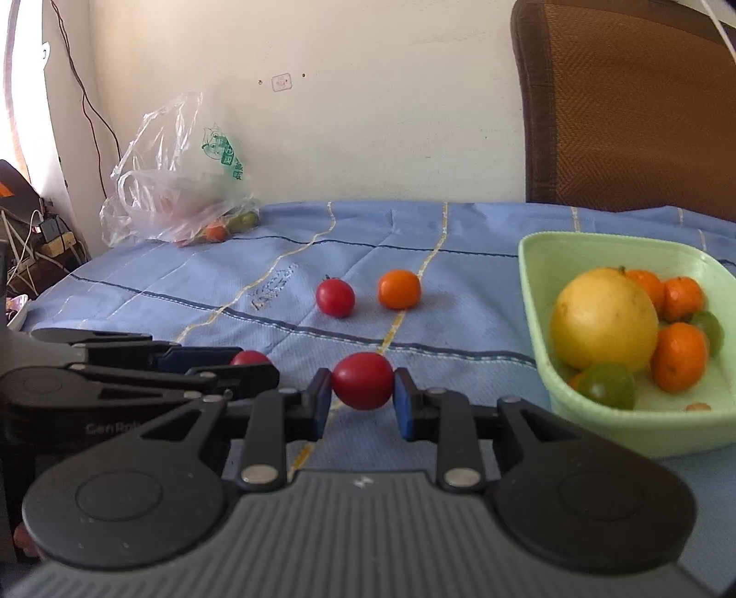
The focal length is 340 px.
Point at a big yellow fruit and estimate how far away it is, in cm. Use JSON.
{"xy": [604, 316], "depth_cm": 13.2}
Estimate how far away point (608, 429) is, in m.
0.10
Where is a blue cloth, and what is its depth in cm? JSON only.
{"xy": [246, 291], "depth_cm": 32.1}
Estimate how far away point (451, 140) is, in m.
0.38
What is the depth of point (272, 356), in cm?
23.2
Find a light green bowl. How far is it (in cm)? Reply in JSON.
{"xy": [553, 252], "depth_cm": 22.2}
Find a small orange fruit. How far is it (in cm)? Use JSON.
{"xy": [399, 287], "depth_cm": 25.1}
